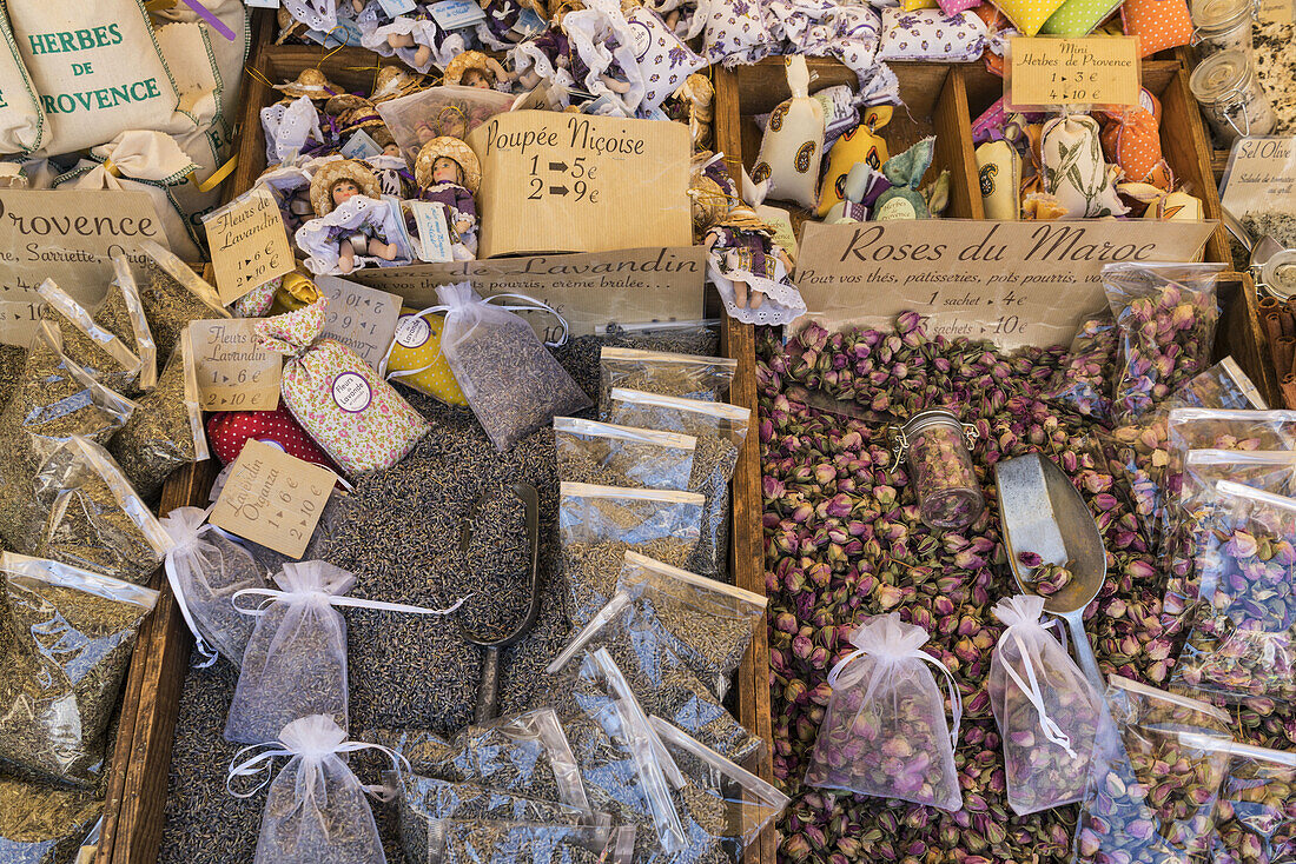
**Depth reading at the price tag on wooden stick at (1072, 73) in inches? Answer in JSON.**
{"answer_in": 49.3}

**Please work out how wide the metal scoop at (531, 610) is. (Unit: inches) Answer in JSON.**
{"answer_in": 2.9}

**distance camera the metal scoop at (531, 610)
(Unit: inches) Answer in JSON.**
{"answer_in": 38.7}

